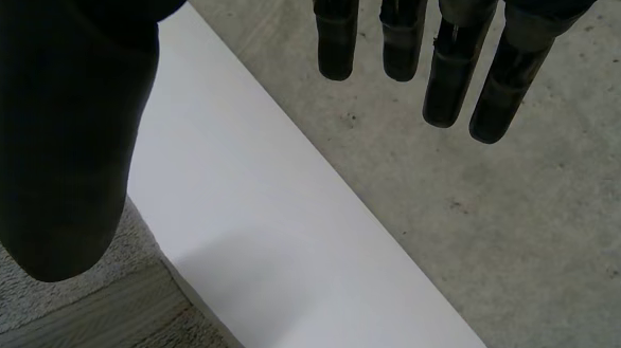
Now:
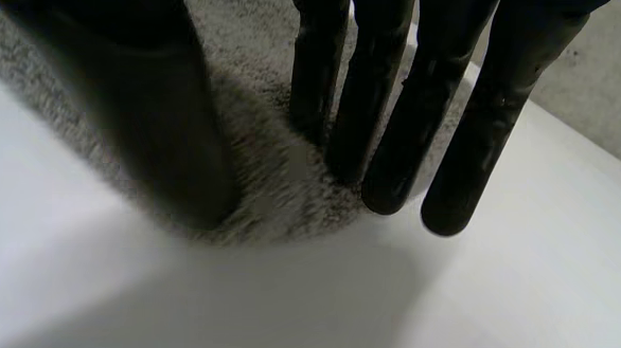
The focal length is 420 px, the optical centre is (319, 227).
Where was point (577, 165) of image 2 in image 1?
[307, 225]
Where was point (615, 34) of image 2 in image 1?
[382, 110]
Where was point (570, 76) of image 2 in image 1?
[348, 136]
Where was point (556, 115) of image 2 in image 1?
[334, 166]
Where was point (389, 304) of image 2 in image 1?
out of view
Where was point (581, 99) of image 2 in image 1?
[353, 158]
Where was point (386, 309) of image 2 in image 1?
out of view
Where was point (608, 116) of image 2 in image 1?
[371, 177]
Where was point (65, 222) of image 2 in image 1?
out of view
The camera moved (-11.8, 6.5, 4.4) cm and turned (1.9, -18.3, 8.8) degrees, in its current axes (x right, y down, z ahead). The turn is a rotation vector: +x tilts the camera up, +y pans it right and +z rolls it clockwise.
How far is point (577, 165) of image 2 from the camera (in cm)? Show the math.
In image 1: (307, 225)
Lens distortion: small
With the camera's turn undone = (307, 225) rotated by (-1.9, 18.3, -8.8) degrees = (445, 230)
Disparity in x = 445 - 577 = -132 px
Pixels from centre = 445 - 319 = 126 px
Depth = (focal length * move right - pixels from centre * move ahead) / disparity = (420 * (-11.8) - 126 * 4.4) / (-132) = (-4956 - 554.4) / (-132) = -5510.4 / (-132) = 41.7 cm
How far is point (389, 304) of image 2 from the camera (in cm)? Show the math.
In image 1: out of view, so can't triangulate
Estimated depth ≈ 14.4 cm
